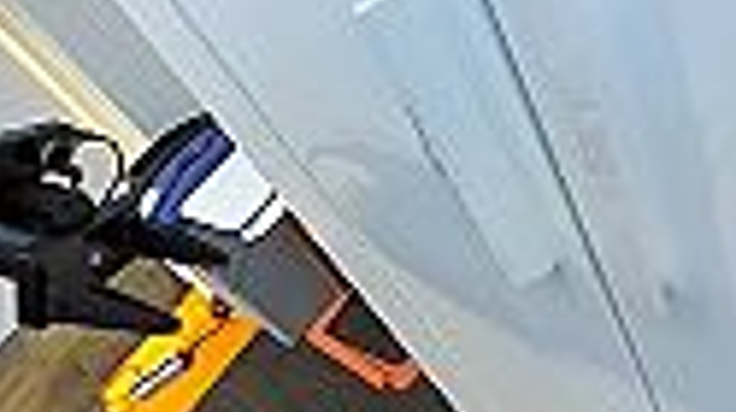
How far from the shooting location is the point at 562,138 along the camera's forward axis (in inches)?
9.51

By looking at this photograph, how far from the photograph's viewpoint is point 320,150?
0.444 m

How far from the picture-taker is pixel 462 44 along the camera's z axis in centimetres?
24.5

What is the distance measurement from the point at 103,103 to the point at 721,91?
6.131 feet

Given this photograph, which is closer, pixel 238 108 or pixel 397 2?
pixel 397 2

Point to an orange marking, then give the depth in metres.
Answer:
(173,367), 1.832 metres

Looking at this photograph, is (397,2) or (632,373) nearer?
(397,2)

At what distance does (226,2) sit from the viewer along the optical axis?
36.7cm

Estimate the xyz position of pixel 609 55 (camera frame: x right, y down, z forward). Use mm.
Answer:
(96, -60, 205)

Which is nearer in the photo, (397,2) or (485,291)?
(397,2)

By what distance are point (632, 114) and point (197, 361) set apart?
73.45 inches

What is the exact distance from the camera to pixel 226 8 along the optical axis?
0.374 meters

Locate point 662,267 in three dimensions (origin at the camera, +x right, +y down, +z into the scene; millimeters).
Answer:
(158, 33, 273)

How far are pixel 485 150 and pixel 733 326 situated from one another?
6.40 inches

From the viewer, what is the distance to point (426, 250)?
0.454 m

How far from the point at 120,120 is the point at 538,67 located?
5.867 ft

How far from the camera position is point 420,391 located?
1287mm

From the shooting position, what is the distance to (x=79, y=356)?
90.02 inches
